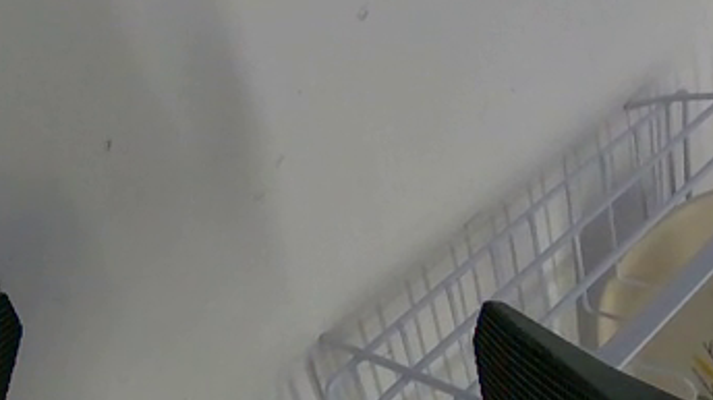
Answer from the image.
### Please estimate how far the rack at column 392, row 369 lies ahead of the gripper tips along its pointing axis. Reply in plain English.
The forward offset of the rack from the gripper's fingertips along the gripper's axis is 0.09 meters.

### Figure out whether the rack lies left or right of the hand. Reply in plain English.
Relative to my fingers, the rack is on my right.

